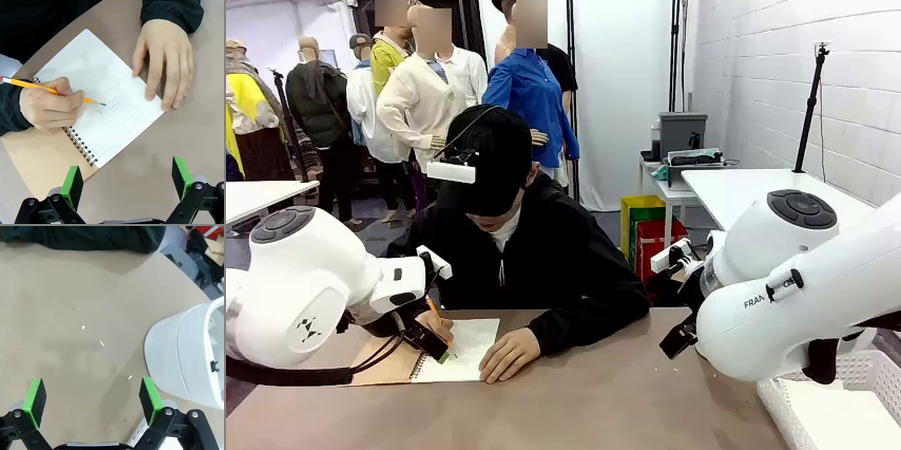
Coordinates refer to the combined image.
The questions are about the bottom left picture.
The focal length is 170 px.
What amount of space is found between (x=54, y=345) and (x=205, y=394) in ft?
0.678

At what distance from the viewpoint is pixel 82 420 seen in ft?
0.766

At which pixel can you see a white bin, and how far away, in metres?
(196, 356), 0.157 metres

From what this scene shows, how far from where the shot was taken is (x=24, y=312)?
23.0cm

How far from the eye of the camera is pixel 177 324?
20.2cm

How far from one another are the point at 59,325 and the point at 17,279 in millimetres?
104

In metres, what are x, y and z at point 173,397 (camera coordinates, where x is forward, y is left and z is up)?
(0.274, -0.109, -0.104)

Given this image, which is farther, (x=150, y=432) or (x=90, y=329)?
(x=90, y=329)

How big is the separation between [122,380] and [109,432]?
8.8 cm

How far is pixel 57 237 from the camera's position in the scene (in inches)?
9.21

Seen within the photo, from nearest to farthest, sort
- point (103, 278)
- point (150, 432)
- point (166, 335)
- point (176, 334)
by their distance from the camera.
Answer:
1. point (150, 432)
2. point (176, 334)
3. point (166, 335)
4. point (103, 278)

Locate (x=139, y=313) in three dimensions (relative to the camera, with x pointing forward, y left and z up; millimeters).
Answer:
(277, -45, 40)

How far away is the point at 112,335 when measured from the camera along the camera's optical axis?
26.1 cm

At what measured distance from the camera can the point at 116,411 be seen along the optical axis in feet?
0.815

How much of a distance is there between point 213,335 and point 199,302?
0.328 feet

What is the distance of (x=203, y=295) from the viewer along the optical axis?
0.326 meters

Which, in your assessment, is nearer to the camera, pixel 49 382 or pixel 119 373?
pixel 49 382

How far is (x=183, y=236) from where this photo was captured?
5.110ft
